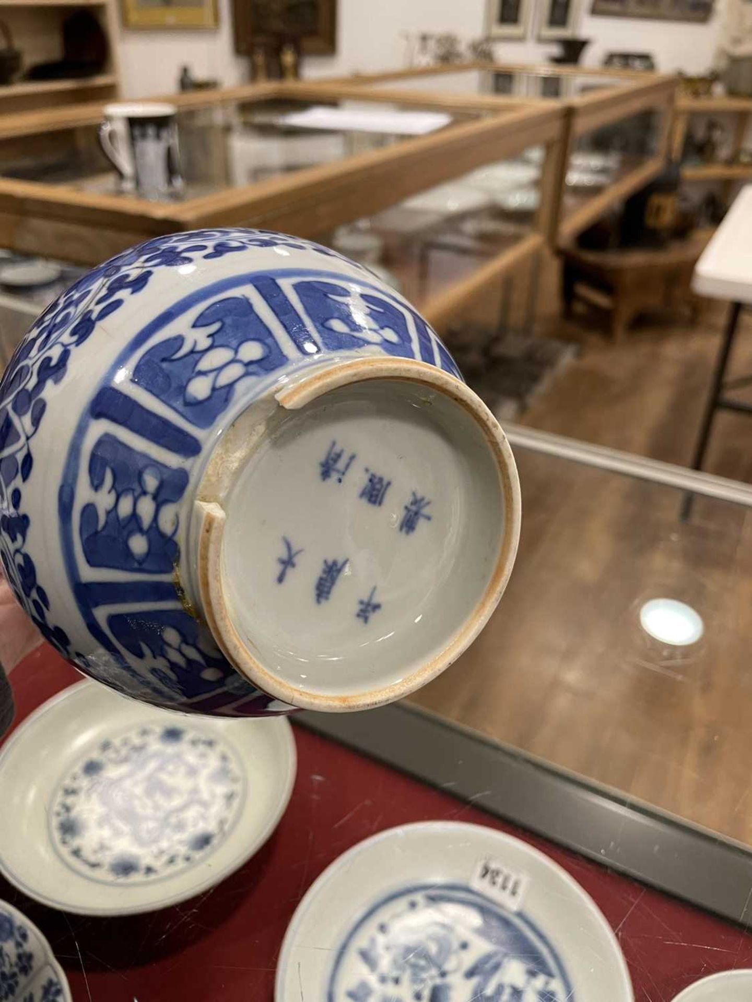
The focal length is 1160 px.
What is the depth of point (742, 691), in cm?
118.7
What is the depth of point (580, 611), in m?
1.297
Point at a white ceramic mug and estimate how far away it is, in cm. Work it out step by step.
Pixel: (142, 146)
Opposite edges: (125, 103), (163, 194)
Size in pixels = sqrt((163 - 125)^2 + (194 - 103)^2) = 99 px
Physical size ≈ 11.6 cm
Depth = focal length * physical size / size in pixels = 1160 * 11.6 / 99 = 135.9 cm
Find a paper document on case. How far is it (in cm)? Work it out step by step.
Pixel: (367, 120)
Opposite edges: (279, 118), (447, 122)
Size in pixels = sqrt((447 - 279)^2 + (122 - 118)^2) = 168 px
Physical size ≈ 24.5 cm
Depth = focal length * physical size / size in pixels = 1160 * 24.5 / 168 = 169.2 cm
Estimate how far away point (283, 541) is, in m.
0.898
